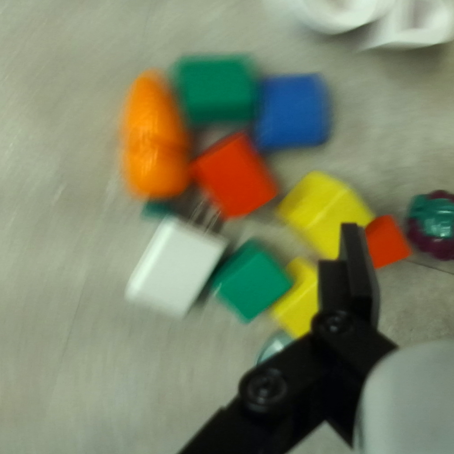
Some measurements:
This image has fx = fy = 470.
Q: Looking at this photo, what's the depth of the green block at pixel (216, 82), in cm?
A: The green block at pixel (216, 82) sits 24.9 cm from the camera.
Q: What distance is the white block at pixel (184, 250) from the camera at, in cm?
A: Relative to the camera, the white block at pixel (184, 250) sits at a depth of 27.5 cm.
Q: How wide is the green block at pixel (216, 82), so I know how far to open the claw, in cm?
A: Width-wise, the green block at pixel (216, 82) comes in at 4.4 cm.
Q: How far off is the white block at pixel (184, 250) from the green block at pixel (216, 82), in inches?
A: distance from the green block at pixel (216, 82) to the white block at pixel (184, 250) is roughly 3.8 in
